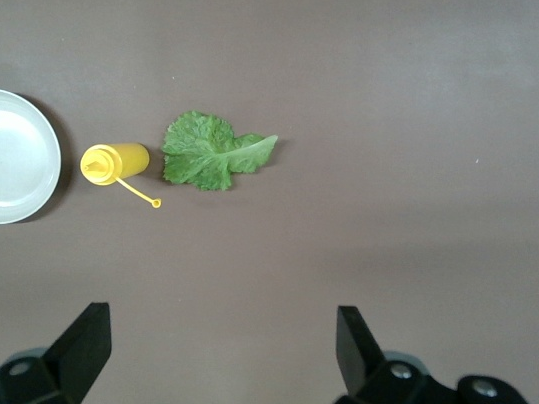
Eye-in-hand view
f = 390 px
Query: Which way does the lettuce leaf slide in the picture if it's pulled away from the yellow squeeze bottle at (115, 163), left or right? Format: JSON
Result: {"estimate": "right"}
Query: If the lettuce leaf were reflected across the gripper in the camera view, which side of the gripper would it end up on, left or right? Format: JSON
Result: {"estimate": "right"}
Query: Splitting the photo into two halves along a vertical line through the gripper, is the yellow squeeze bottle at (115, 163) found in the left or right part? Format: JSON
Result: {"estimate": "left"}
